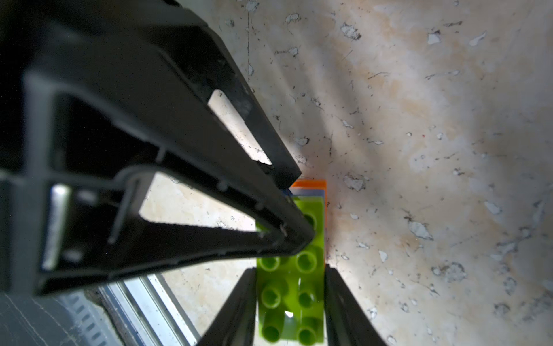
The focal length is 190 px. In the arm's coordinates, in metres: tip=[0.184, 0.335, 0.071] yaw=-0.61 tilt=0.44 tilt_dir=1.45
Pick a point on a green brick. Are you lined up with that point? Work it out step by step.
Green brick: at (290, 285)
Going straight down, the gripper lands at: (284, 280)
Gap right in the image ~ 0.004 m
Gap up in the image ~ 0.001 m
Image right, in the arm's axes = (cos(yaw), sin(yaw)) = (cos(-0.61), sin(-0.61)) = (0.820, -0.573)
Image up, in the arm's axes = (-sin(yaw), cos(yaw)) = (0.573, 0.820)
Move = gap right * image right + gap up * image up = 0.004 * (0.820, -0.573) + 0.001 * (0.573, 0.820) = (0.004, -0.001) m
Goal = tip + move = (0.184, 0.335) + (0.004, -0.001) = (0.188, 0.334) m
Distance to move = sqrt(0.004**2 + (-0.001)**2) = 0.004 m
Lined up (within 0.02 m)? 0.004 < 0.02, so yes
